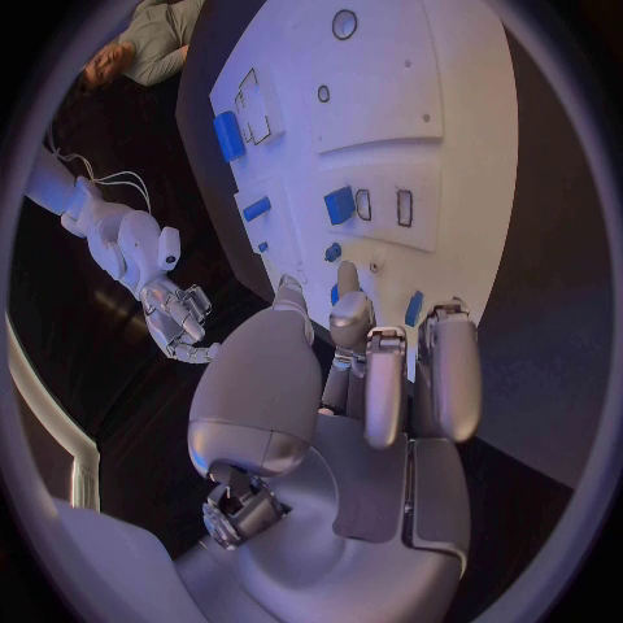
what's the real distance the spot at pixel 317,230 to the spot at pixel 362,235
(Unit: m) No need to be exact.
0.06 meters
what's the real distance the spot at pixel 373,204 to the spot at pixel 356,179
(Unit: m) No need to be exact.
0.02 meters
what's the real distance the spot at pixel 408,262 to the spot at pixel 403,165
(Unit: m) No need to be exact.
0.07 meters
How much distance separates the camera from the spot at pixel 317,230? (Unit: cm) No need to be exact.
20 centimeters
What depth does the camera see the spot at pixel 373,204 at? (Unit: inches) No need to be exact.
5 inches
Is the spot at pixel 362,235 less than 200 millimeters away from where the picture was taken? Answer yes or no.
yes
